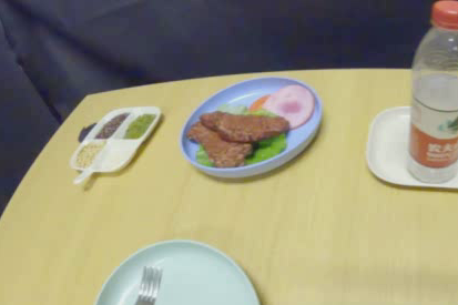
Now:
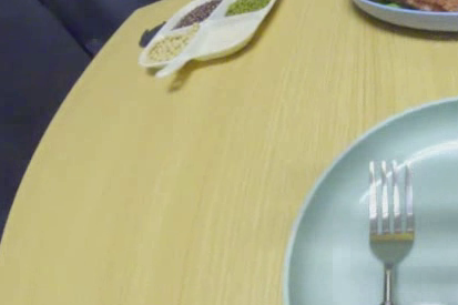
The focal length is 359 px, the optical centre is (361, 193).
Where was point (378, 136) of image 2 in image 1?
[143, 256]
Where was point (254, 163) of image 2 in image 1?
[107, 255]
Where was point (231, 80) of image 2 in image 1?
[111, 195]
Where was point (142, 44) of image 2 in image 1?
[78, 141]
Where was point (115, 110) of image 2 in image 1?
[55, 196]
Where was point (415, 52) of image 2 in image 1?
[202, 192]
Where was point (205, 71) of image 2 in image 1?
[103, 181]
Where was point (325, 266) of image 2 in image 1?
out of view
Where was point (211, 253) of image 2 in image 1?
[82, 298]
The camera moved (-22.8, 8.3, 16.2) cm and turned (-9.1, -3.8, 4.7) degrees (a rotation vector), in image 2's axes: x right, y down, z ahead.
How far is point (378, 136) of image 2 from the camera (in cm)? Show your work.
Match in image 1: (143, 256)
Lens distortion: too large to triangulate
Depth by eye ≈ 21.0 cm
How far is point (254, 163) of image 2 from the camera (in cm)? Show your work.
Match in image 1: (107, 255)
Lens distortion: too large to triangulate
Depth by eye ≈ 25.2 cm
